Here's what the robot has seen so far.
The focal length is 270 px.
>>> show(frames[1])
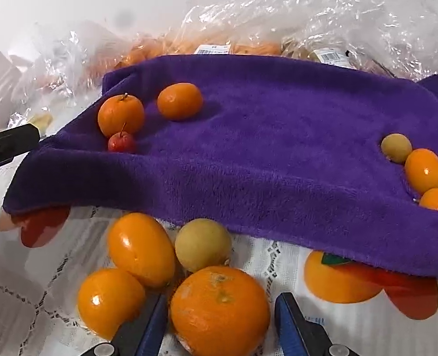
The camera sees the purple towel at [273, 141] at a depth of 21 centimeters.
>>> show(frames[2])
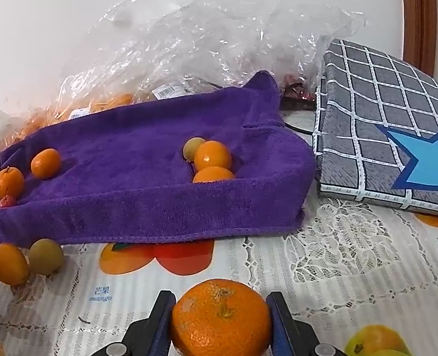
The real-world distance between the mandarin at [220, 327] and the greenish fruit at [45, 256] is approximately 15 centimeters.
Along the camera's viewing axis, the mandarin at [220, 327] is 9 centimeters out.
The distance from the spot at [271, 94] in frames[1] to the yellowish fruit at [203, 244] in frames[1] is 21 centimeters.
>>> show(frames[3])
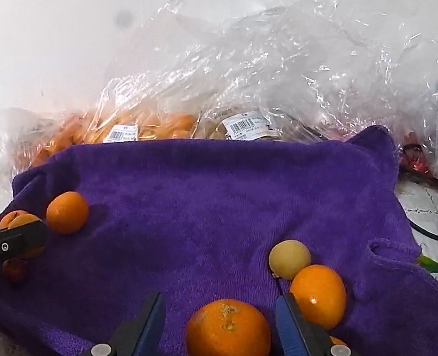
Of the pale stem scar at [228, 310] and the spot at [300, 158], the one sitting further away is the spot at [300, 158].
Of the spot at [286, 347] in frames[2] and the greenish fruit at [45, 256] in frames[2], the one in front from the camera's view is the spot at [286, 347] in frames[2].
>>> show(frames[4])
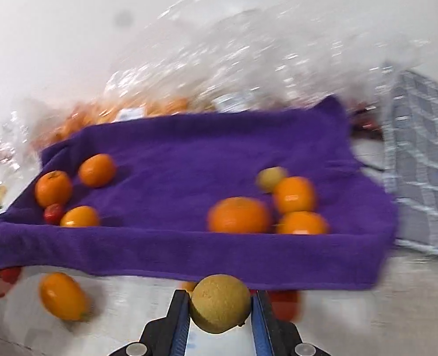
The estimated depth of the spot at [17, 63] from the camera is 45 centimeters.
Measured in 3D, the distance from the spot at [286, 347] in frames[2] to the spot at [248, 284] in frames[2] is 7 centimeters.
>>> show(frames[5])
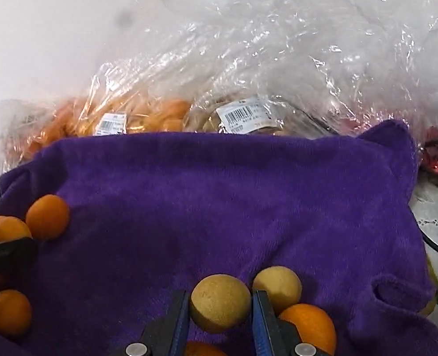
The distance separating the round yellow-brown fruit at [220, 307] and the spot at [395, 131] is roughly 18 centimeters.
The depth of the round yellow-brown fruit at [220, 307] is 10 centimeters.
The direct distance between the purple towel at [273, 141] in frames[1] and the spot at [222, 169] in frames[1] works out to 9 centimeters.
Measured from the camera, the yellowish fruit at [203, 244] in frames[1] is 12 centimeters away.
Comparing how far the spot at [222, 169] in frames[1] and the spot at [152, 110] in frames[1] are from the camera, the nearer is the spot at [222, 169] in frames[1].
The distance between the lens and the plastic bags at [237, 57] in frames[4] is 39 centimeters.
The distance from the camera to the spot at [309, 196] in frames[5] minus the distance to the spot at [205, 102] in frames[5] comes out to -8 centimeters.
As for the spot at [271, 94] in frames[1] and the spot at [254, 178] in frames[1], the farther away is the spot at [271, 94] in frames[1].
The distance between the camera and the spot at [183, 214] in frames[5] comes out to 20 centimeters.
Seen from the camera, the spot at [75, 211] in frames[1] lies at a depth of 18 centimeters.
